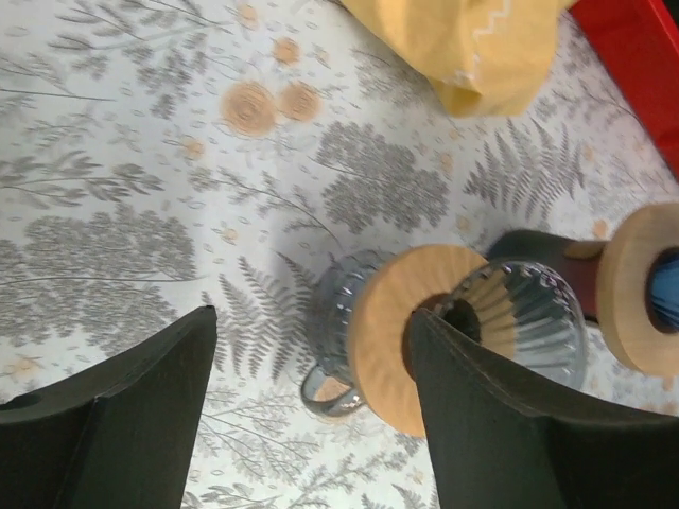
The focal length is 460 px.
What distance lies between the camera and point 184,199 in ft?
1.048

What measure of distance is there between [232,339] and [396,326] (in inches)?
5.26

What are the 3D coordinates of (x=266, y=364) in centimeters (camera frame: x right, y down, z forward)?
(-5.6, 8.5, 34.8)

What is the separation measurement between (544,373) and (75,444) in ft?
0.886

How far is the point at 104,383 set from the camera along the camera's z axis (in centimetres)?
8.3

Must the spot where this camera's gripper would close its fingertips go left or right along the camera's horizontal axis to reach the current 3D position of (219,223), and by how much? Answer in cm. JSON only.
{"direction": "left", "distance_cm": 8.0}

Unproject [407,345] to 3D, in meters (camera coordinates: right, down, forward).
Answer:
(0.040, 0.054, 0.273)

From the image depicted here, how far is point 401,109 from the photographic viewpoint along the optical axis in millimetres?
390

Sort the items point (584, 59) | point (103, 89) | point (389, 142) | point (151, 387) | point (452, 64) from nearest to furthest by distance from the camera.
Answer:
1. point (151, 387)
2. point (103, 89)
3. point (452, 64)
4. point (389, 142)
5. point (584, 59)

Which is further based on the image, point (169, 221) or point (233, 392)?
point (233, 392)

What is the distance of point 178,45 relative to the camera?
31.5cm

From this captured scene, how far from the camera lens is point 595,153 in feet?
1.606

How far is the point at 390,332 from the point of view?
26.8 centimetres

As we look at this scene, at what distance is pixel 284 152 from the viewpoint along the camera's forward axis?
349mm

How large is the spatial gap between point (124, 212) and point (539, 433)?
0.300 meters

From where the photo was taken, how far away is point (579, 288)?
13.60 inches

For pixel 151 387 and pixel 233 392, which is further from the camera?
pixel 233 392

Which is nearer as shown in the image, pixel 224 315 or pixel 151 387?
pixel 151 387

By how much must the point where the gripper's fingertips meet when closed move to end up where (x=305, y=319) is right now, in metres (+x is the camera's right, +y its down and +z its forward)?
(-0.019, 0.031, 0.211)

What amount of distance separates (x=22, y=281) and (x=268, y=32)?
0.803ft

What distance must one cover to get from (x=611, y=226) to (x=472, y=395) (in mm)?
494

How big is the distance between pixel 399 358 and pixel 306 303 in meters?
0.111

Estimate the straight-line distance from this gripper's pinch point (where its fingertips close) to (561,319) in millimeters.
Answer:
176

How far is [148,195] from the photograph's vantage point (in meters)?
0.309

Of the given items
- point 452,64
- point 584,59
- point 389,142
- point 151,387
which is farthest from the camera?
point 584,59

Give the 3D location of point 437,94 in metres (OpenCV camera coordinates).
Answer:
(0.084, -0.138, 0.398)

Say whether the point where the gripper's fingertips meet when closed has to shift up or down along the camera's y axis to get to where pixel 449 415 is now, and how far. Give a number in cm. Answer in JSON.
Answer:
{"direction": "down", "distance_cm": 1.8}
